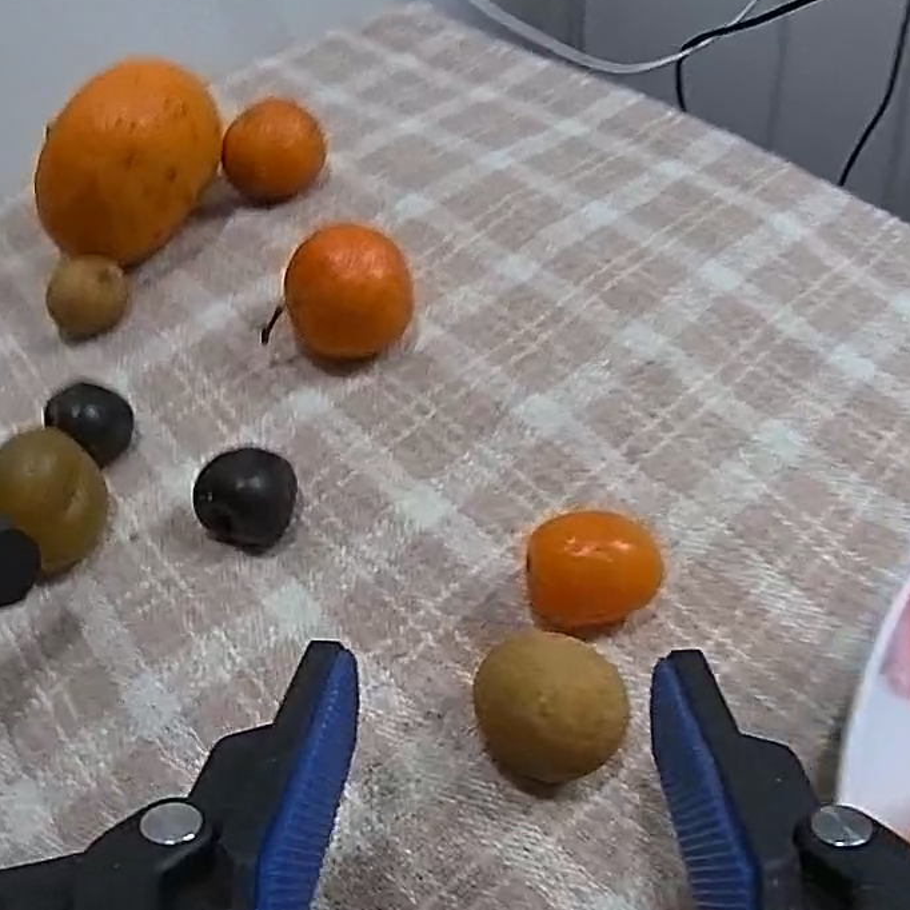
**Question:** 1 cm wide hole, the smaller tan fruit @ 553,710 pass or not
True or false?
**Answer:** False

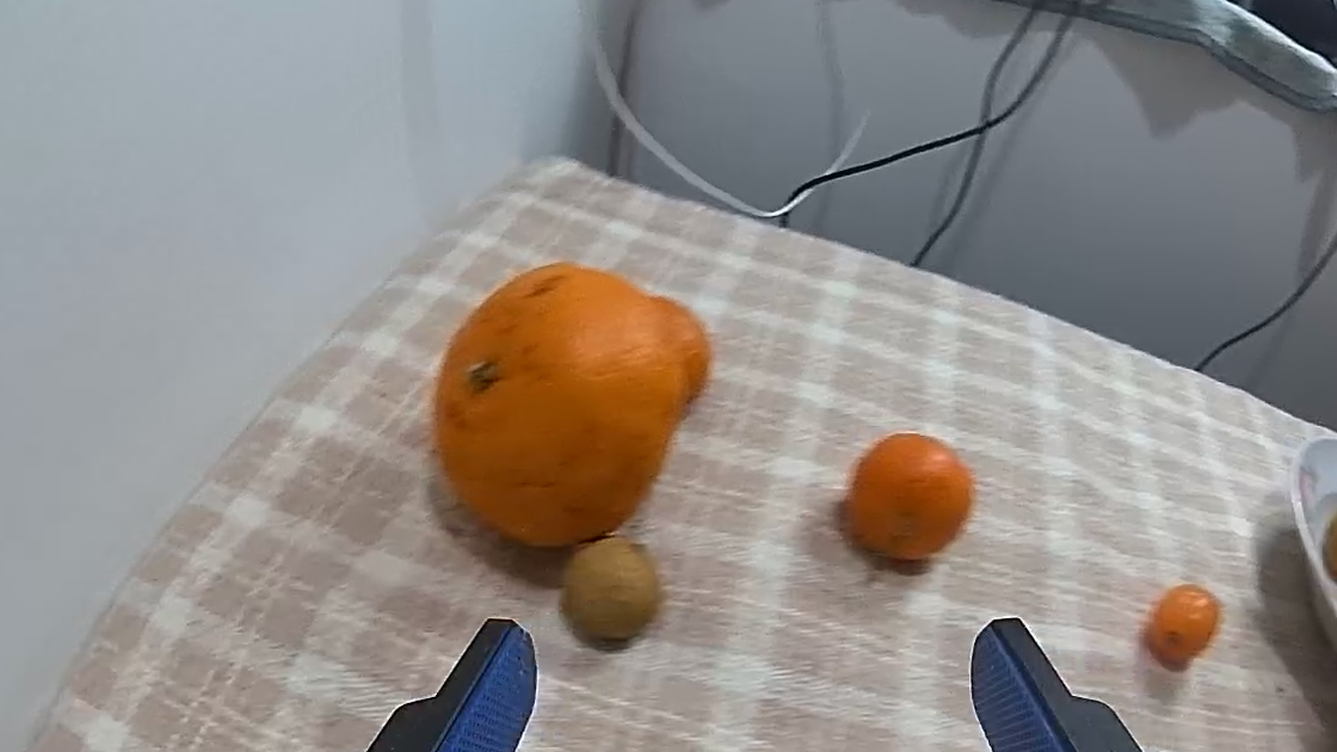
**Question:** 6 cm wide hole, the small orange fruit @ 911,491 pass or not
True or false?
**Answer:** True

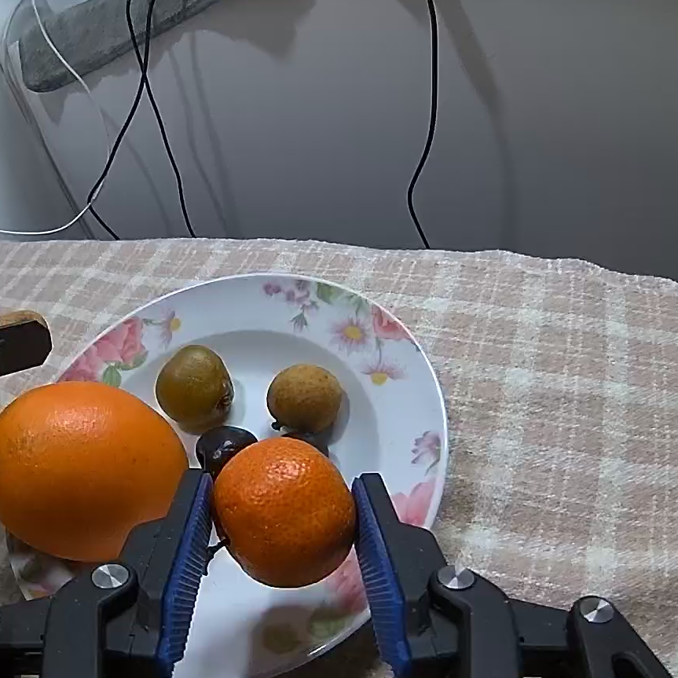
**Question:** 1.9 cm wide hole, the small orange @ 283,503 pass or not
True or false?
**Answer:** False

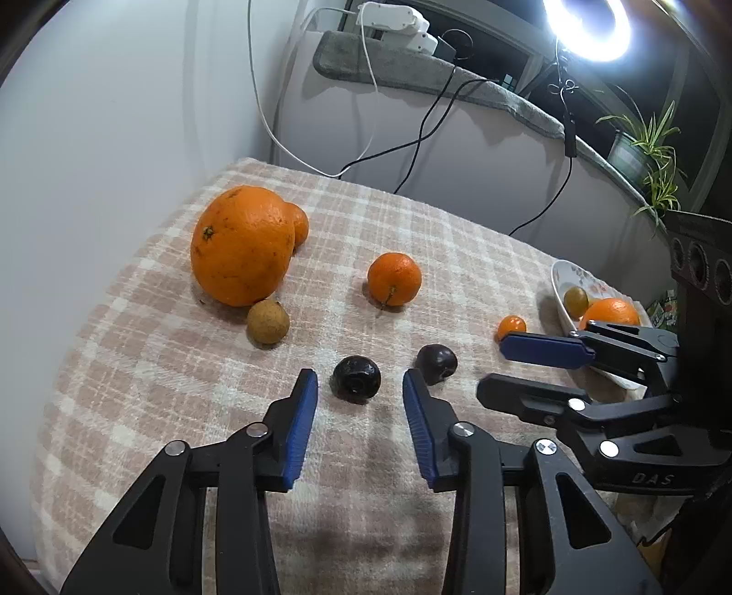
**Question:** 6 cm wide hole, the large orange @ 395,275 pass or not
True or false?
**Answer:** True

